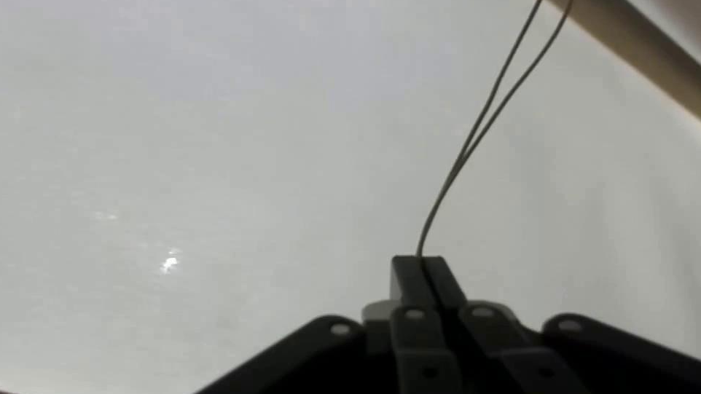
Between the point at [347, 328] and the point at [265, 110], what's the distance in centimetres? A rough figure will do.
14
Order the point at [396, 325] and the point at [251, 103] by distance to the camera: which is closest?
point at [396, 325]
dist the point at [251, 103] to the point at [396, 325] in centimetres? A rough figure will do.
14
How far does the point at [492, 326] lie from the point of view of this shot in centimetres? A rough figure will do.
12
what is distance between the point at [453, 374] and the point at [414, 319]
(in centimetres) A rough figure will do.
3
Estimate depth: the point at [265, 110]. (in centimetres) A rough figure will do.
23
